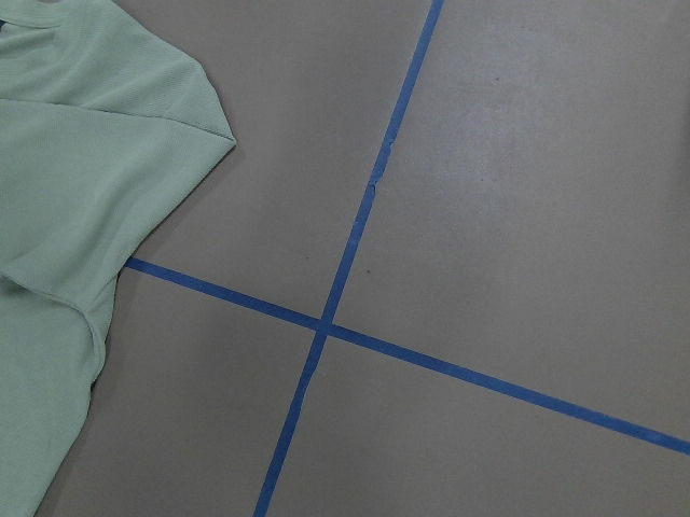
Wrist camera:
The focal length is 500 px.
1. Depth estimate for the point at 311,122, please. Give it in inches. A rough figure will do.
Roughly 18 in from the viewpoint.
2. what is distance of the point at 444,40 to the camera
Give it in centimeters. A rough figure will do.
Approximately 47 cm.
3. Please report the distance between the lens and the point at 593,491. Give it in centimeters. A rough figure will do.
I'd say 39 cm.
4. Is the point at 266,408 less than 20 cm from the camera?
No
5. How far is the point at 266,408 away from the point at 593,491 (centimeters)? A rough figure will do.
Estimated: 27 cm.
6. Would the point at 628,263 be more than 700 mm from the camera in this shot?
No
